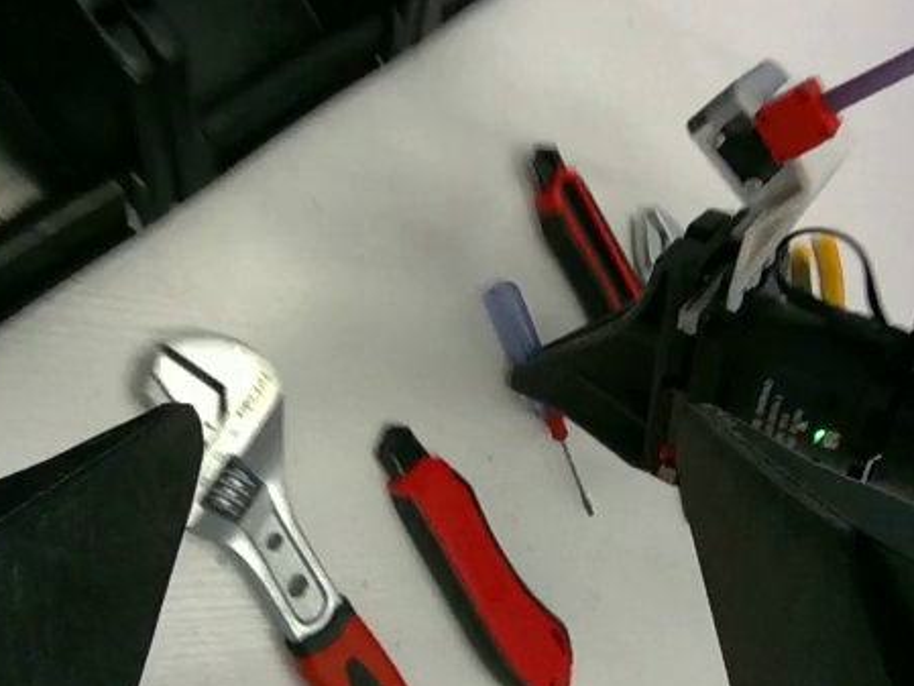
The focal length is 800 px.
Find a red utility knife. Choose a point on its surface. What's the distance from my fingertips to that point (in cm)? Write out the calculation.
Where the fingertips would meet: at (436, 419), depth: about 14.9 cm
Red utility knife: at (518, 636), depth: about 35.7 cm
Forward = object depth - fingertip depth = 35.7 - 14.9 = 20.8 cm
Right of the fingertips: about 2.9 cm
Down from the fingertips: about 12.0 cm
Total distance = sqrt(forward^2 + right^2 + down^2) = sqrt(20.8^2 + 2.9^2 + 12.0^2) = 24.2 cm
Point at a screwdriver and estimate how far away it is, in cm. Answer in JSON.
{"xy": [505, 302], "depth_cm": 37.7}
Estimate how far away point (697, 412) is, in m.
0.142
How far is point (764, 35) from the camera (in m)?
0.551
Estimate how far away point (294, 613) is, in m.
0.299
